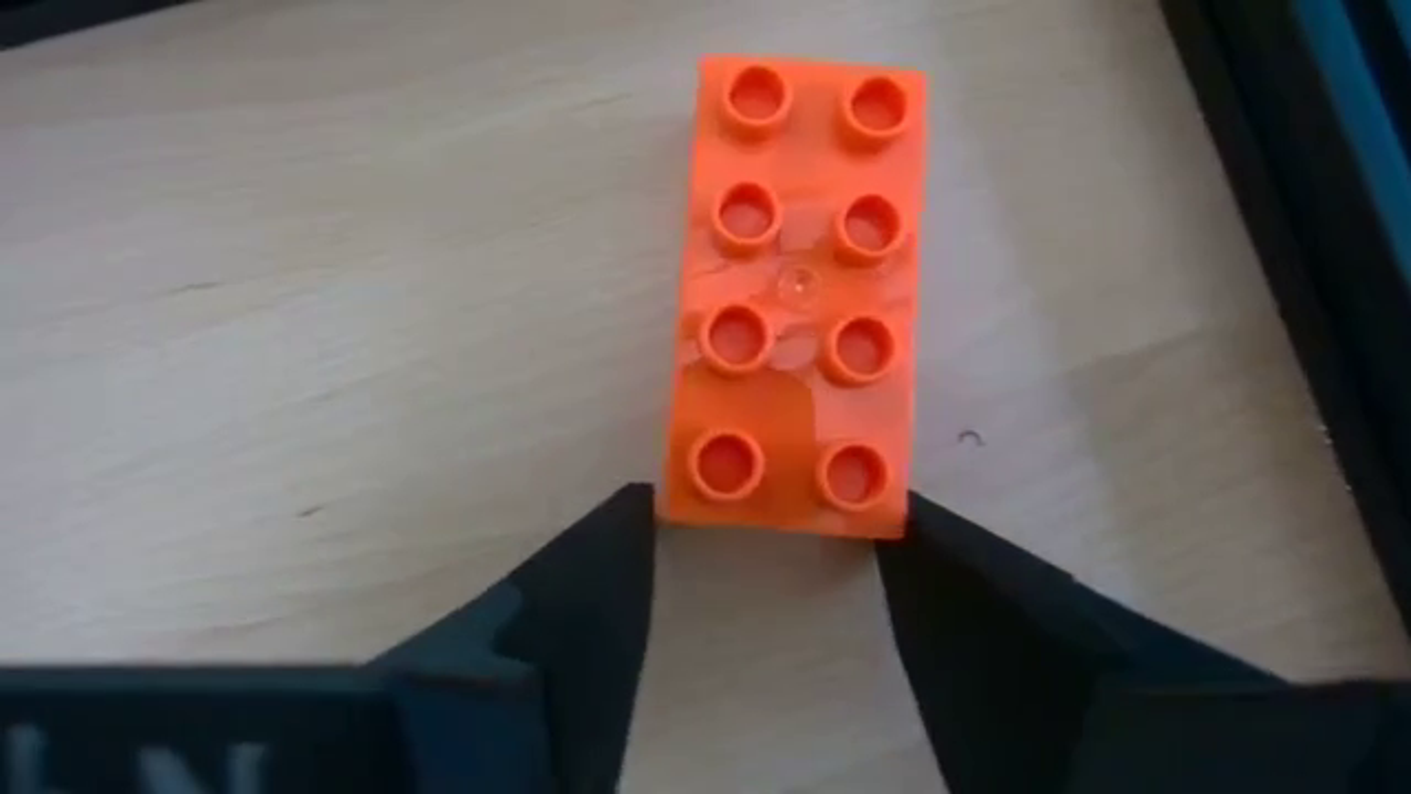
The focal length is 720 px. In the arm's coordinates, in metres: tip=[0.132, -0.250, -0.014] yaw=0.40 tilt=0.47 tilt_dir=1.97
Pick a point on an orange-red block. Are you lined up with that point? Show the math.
Orange-red block: at (796, 292)
Going straight down, the gripper lands at: (771, 512)
Offset right in the picture ≈ 0.001 m
Offset up in the picture ≈ 0.028 m
Picture right, in the arm's axes = (cos(yaw), sin(yaw)) = (cos(0.40), sin(0.40)) = (0.921, 0.389)
Picture up, in the arm's axes = (-sin(yaw), cos(yaw)) = (-0.389, 0.921)
Move = offset right × picture right + offset up × picture up = 0.001 × (0.921, 0.389) + 0.028 × (-0.389, 0.921) = (-0.010, 0.026) m
Goal = tip + move = (0.132, -0.250) + (-0.010, 0.026) = (0.122, -0.224) m
Length of the move = √((-0.010)² + 0.026²) = 0.028 m
Lined up (within 0.02 m)? 0.028 ≥ 0.02, so no
